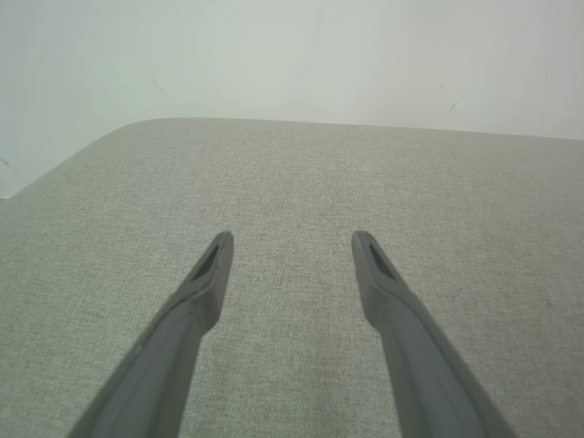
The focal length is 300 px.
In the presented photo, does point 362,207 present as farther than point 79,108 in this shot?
No

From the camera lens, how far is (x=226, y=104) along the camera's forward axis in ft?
2.041

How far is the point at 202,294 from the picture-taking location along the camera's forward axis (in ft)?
0.266

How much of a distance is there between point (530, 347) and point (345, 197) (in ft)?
0.559

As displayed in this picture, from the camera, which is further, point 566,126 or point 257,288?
point 566,126

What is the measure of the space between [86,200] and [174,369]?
283 mm

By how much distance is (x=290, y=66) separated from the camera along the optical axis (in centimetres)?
57.7

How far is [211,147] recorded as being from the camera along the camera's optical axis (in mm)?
365

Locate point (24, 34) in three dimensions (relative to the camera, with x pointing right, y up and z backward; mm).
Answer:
(-531, 368, -560)

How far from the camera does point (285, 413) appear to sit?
14.7cm

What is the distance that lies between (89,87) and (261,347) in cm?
69.9

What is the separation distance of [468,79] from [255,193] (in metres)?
0.520

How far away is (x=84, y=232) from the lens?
0.244 m

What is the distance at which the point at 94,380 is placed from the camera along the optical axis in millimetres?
158

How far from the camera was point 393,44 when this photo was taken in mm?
542

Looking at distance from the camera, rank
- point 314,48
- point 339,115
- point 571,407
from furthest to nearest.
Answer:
1. point 339,115
2. point 314,48
3. point 571,407

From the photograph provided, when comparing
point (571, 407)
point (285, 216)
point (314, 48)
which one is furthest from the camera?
point (314, 48)

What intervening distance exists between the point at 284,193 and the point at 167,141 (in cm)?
20.5

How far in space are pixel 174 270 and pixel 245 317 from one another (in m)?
0.066

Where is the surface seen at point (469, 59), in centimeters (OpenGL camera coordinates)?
(32.4, 29.2, -54.2)

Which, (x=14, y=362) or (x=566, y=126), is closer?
(x=14, y=362)

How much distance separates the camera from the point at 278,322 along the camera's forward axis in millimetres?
182

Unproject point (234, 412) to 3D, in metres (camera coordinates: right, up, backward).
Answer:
(-0.030, -0.101, -0.148)
